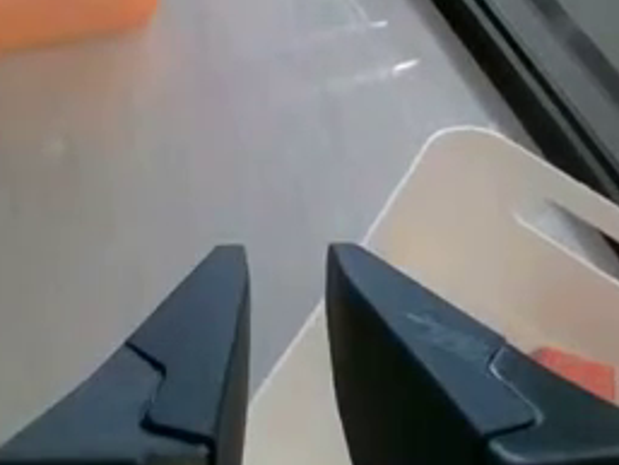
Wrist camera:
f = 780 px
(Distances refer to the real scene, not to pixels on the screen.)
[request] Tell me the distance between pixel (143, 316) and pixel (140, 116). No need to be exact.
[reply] 10 centimeters.
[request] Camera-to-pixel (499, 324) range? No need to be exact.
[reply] 34 centimeters.
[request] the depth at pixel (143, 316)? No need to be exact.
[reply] 31 centimeters.
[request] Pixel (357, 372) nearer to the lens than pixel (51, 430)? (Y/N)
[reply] N.
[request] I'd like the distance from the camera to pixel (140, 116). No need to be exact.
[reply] 36 centimeters.
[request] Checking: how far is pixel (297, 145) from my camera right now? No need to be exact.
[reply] 38 centimeters.
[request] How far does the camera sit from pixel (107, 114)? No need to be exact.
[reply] 35 centimeters.
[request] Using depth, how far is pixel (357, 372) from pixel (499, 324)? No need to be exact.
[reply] 26 centimeters.
